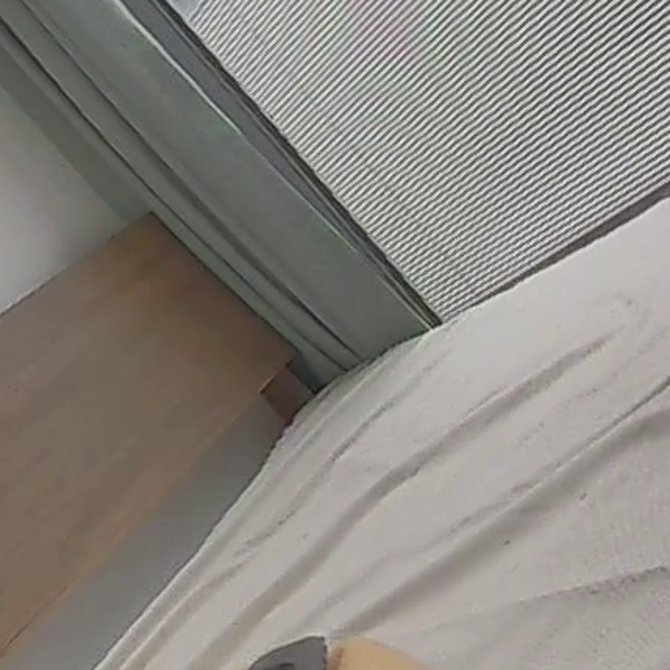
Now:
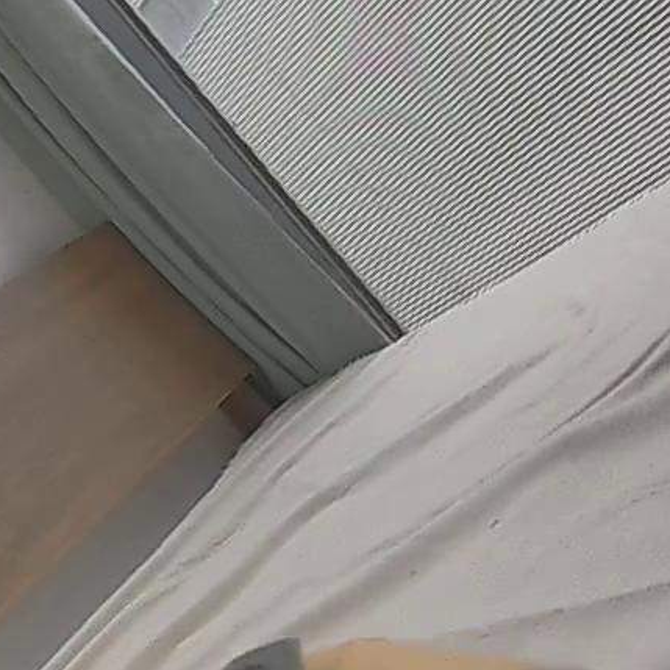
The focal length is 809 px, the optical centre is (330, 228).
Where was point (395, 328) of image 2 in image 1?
[431, 313]
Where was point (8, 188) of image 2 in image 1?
[50, 180]
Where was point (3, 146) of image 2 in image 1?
[44, 138]
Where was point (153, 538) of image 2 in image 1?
[204, 518]
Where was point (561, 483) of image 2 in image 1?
[641, 459]
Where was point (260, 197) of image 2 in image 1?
[302, 189]
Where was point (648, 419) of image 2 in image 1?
out of view
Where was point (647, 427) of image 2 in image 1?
out of view
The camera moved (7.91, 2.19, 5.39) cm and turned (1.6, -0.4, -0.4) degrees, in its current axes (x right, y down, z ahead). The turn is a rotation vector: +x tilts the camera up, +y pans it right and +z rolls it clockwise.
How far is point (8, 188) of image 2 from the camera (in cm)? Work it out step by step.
Match in image 1: (50, 180)
Lens distortion: too large to triangulate
Estimated depth ≈ 148.8 cm
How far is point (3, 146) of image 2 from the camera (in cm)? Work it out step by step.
Match in image 1: (44, 138)
Lens distortion: too large to triangulate
Estimated depth ≈ 152.2 cm
